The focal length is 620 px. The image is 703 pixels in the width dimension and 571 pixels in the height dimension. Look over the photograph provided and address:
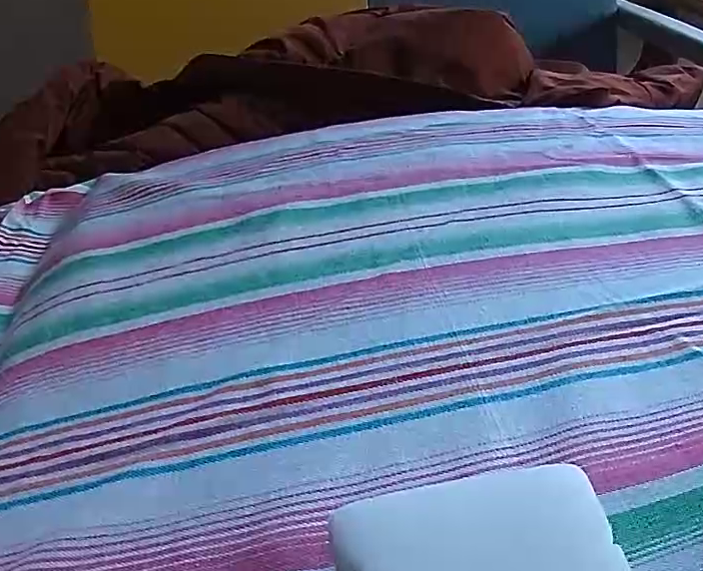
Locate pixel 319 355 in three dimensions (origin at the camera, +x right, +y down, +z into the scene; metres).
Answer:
(-0.010, 0.021, 0.189)

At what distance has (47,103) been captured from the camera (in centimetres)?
47.7

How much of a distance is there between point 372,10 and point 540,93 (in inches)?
7.68

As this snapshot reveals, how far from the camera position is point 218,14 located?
0.785 meters

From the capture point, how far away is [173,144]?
0.429 m

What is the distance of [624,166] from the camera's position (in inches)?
11.53

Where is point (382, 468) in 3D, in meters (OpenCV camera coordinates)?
(0.007, 0.046, 0.149)

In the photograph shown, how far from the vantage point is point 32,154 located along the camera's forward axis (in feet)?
1.523

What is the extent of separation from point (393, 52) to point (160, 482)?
0.392 m

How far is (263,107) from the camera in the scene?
0.448 m

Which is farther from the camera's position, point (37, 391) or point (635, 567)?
point (37, 391)

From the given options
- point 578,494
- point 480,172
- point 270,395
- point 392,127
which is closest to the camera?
point 578,494

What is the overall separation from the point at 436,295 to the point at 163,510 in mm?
112

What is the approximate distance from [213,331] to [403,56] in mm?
327

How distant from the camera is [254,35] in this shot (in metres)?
0.803

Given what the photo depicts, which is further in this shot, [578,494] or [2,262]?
[2,262]

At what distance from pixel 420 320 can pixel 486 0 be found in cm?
76.3

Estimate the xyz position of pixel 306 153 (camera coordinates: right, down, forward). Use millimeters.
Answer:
(-27, -73, 331)

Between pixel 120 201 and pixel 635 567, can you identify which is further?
pixel 120 201

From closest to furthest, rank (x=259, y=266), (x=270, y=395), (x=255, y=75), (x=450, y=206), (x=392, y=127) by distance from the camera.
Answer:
(x=270, y=395) → (x=259, y=266) → (x=450, y=206) → (x=392, y=127) → (x=255, y=75)

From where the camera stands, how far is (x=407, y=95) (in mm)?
416

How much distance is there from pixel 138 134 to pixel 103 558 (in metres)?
0.363

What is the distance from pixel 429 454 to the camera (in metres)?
0.151
